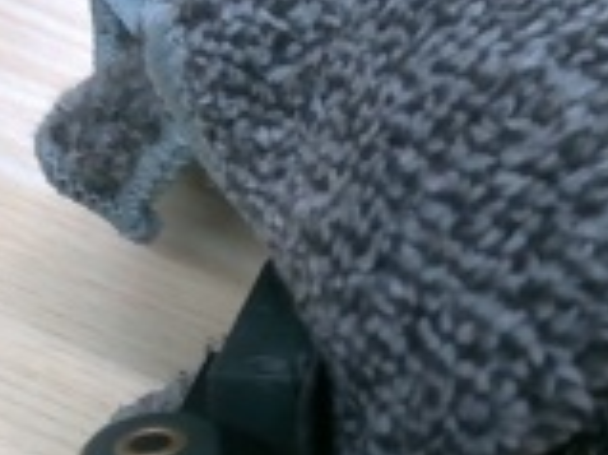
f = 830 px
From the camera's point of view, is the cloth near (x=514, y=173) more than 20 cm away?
No.
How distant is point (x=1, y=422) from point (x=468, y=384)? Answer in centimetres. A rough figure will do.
9
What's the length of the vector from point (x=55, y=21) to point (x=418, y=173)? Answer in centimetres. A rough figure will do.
12
